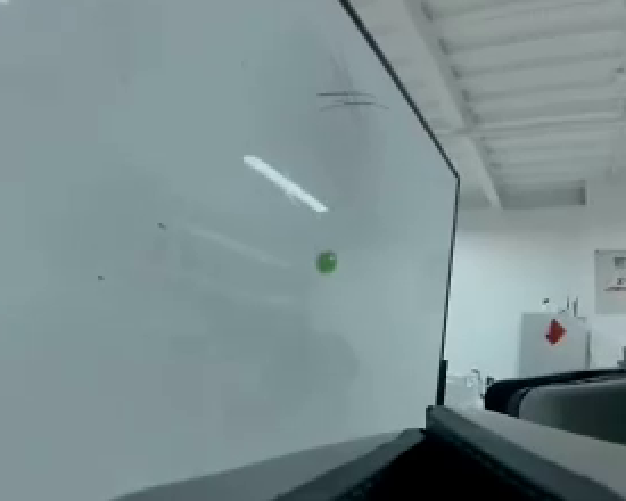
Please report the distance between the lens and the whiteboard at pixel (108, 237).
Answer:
29.7cm
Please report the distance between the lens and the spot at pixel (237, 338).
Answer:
39.8cm
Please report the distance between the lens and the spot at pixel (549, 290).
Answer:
259.3cm
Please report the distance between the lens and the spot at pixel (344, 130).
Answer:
55.1cm
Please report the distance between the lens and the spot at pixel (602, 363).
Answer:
214.4cm
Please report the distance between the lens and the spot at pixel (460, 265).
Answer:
323.4cm
